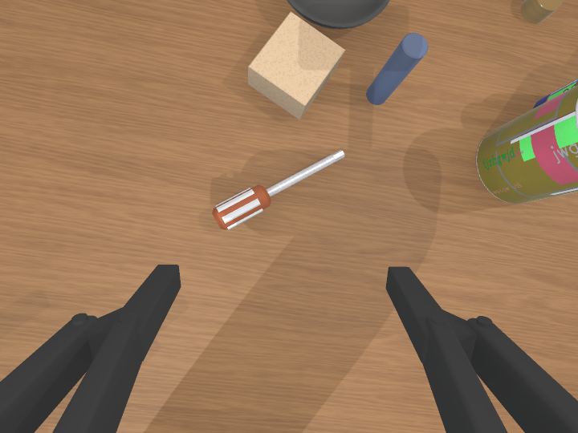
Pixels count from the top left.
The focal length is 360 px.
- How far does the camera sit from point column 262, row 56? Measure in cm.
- 29.1 centimeters.
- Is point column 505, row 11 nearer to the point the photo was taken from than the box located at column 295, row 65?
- Nope.
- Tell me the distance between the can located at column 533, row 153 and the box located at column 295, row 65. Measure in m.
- 0.193 meters.
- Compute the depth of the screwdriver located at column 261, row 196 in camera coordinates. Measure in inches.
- 11.3 inches.
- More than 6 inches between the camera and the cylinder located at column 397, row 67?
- Yep.
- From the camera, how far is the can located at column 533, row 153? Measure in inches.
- 10.5 inches.
